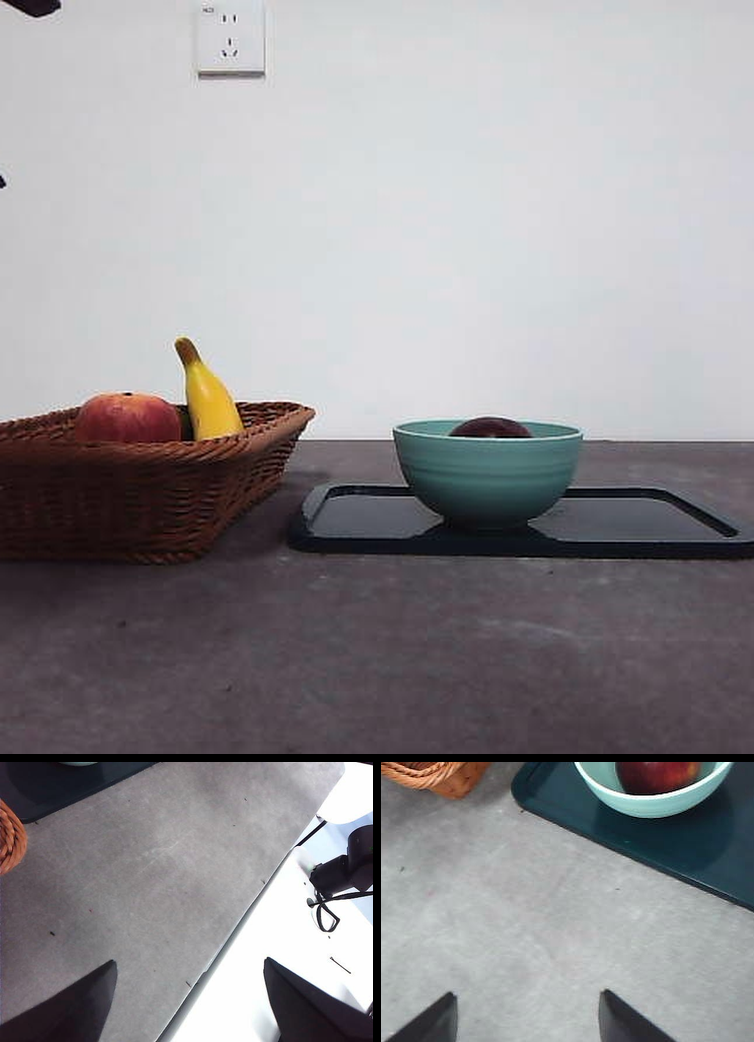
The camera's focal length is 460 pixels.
**Question:** Compute the norm of the vector from pixel 668,774 to the teal bowl located at 658,806. Tell me briefly.
**Answer:** Somewhere around 3.1 cm.

**Question:** Guess how far the teal bowl located at 658,806 is from the lens. Answer in a sentence.
**Answer:** It's 32.1 cm away.

**Question:** I'm wondering how far pixel 638,872 is from pixel 744,917. Tell me briefly.
**Answer:** Straight line: 8.0 cm.

**Question:** How far off is pixel 644,820 from whoever took this picture? Tell me briefly.
**Answer:** Somewhere near 37.4 cm.

**Question:** Depth to pixel 638,872, please. Tell me briefly.
**Answer:** About 35.7 cm from the camera.

**Question:** depth from camera for pixel 744,917
Tell me briefly.
**Answer:** Somewhere near 32.4 cm.

